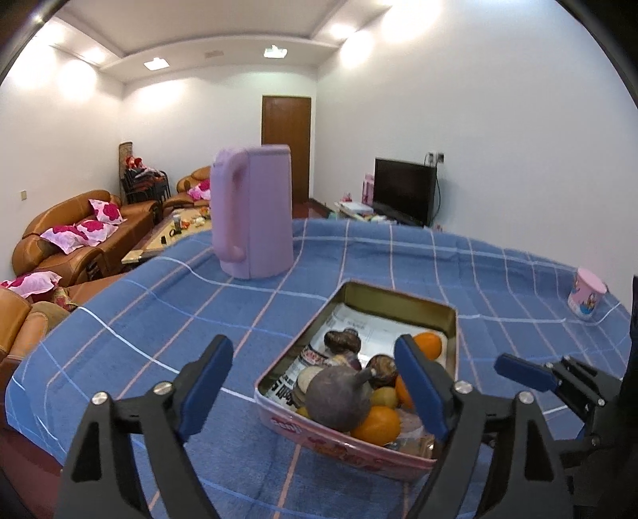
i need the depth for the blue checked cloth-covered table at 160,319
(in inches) 10.8 in.
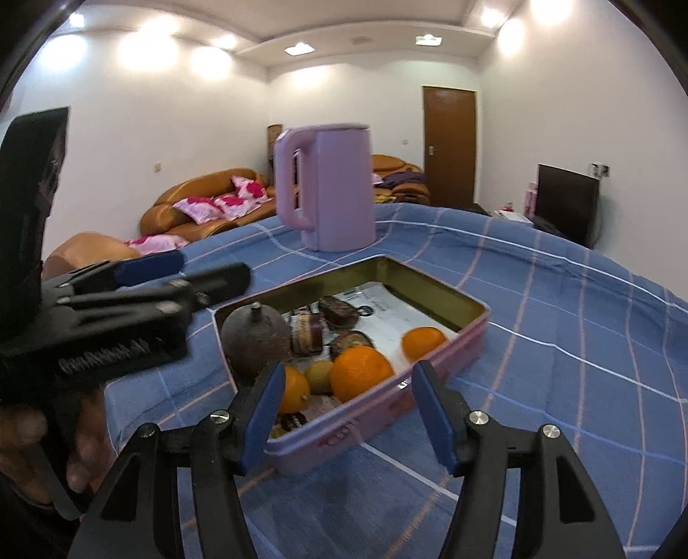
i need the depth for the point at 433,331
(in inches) 8.0 in.
